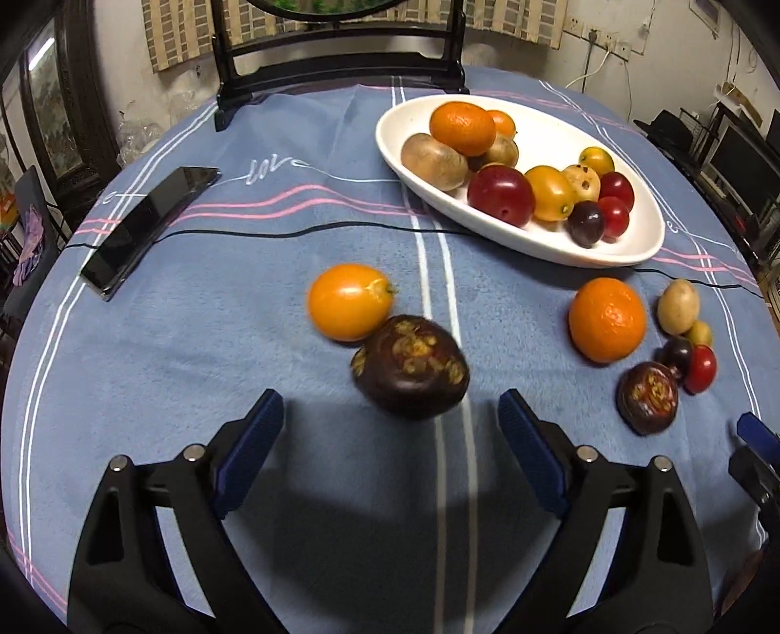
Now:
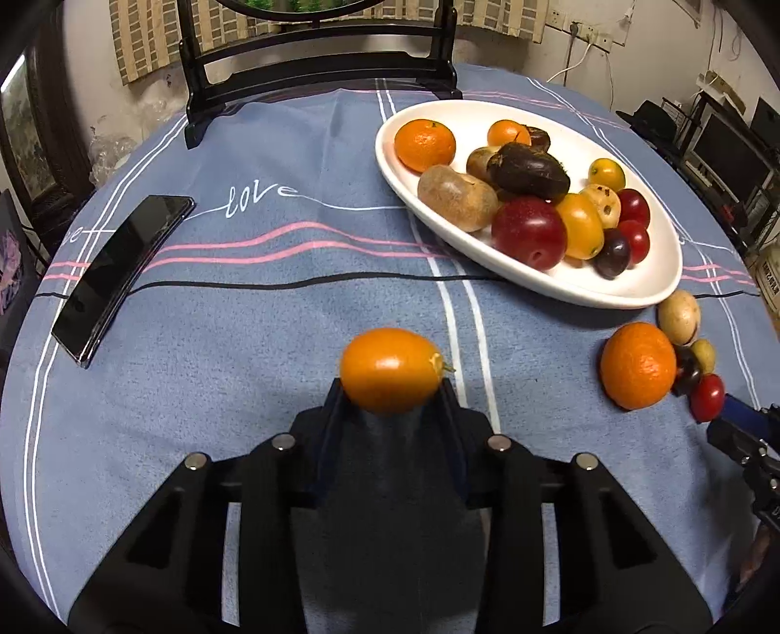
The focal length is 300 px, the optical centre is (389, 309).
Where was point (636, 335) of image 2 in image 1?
[600, 286]
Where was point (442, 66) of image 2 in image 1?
[452, 66]
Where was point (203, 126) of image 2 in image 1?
[231, 112]
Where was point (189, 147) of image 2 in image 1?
[217, 130]
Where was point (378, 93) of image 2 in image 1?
[393, 89]
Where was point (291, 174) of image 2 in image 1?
[305, 152]
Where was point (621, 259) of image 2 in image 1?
[596, 227]
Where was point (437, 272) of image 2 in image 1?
[416, 226]
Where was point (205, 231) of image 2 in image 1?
[228, 194]
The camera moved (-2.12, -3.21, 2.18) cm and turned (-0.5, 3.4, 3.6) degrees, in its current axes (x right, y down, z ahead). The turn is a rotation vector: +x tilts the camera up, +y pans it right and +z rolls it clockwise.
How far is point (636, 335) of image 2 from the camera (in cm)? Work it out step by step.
Same point in image 1: (600, 286)
Lens distortion: too large to triangulate
Depth ≈ 10.7 cm
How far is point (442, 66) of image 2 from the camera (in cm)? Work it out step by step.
Same point in image 1: (452, 66)
Lens distortion: too large to triangulate
Depth ≈ 30.1 cm
